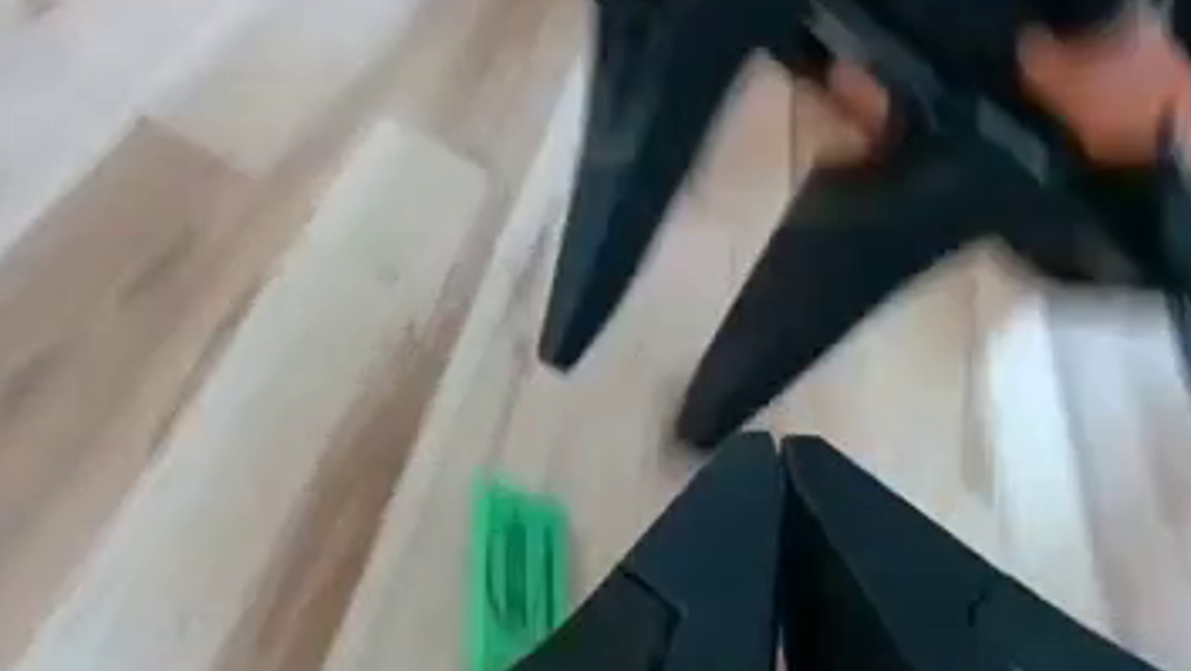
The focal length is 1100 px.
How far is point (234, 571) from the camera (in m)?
0.19
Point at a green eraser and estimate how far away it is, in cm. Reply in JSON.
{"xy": [521, 524], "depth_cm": 23.6}
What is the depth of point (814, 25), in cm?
19.3
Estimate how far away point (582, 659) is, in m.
0.06
